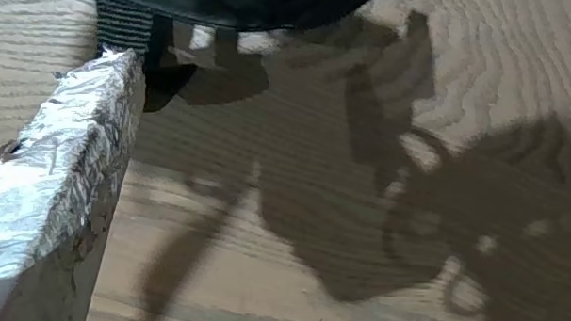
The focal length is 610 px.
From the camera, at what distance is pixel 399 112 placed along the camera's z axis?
39.8cm

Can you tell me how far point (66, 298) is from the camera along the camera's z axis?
3.41 inches

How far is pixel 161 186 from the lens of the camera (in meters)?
0.402

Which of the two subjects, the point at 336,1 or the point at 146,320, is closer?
the point at 336,1

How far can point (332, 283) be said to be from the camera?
43.7 centimetres

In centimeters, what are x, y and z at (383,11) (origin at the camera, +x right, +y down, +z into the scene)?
(6.2, -9.3, 37.3)

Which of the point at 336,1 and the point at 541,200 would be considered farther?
the point at 541,200

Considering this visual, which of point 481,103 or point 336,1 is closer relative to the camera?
point 336,1

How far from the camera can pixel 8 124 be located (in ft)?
1.246

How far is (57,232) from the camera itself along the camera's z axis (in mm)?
82

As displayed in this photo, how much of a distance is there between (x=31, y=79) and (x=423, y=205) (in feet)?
0.874

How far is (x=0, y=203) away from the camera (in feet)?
0.269

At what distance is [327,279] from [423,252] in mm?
71

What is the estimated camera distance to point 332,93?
0.390 metres

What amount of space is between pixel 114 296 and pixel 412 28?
267mm

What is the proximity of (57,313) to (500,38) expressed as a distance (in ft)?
1.183

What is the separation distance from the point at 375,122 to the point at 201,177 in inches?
4.71

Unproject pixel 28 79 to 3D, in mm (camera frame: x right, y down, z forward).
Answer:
(-153, -49, 371)

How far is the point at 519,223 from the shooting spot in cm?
43.3

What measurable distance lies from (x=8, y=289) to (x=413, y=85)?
347 mm

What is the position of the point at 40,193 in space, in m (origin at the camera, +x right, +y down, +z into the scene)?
(-0.032, 0.004, 0.084)
